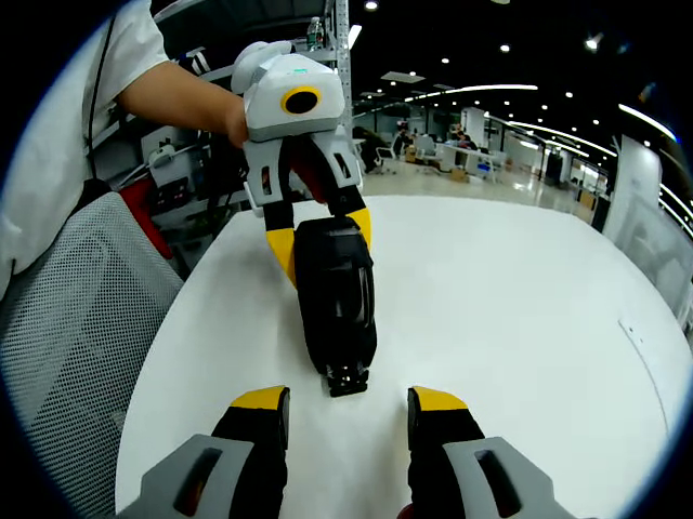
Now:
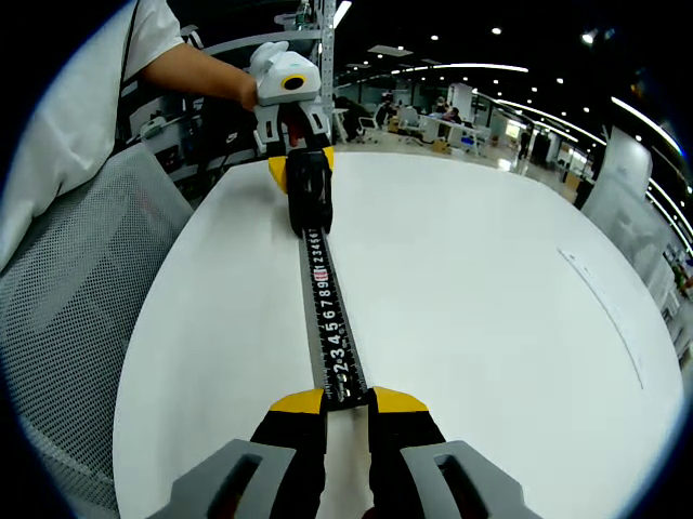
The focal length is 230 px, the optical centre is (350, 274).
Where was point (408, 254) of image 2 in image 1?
[479, 392]
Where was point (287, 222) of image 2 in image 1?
[302, 329]
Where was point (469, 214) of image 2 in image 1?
[535, 294]
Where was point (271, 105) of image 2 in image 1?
[269, 140]
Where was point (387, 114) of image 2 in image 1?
[403, 143]
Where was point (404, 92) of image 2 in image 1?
[418, 120]
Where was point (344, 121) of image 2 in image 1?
[362, 152]
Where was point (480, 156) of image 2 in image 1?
[497, 182]
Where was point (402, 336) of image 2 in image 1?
out of view
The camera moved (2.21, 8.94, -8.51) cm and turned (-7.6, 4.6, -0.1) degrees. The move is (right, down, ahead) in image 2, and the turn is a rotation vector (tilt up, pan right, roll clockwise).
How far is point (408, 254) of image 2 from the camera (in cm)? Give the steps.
In image 1: (479, 392)
Lens distortion: too large to triangulate
Depth by eye: about 23.6 cm
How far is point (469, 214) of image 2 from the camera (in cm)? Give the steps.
In image 1: (535, 294)
Lens distortion: too large to triangulate
Depth by eye: about 31.8 cm
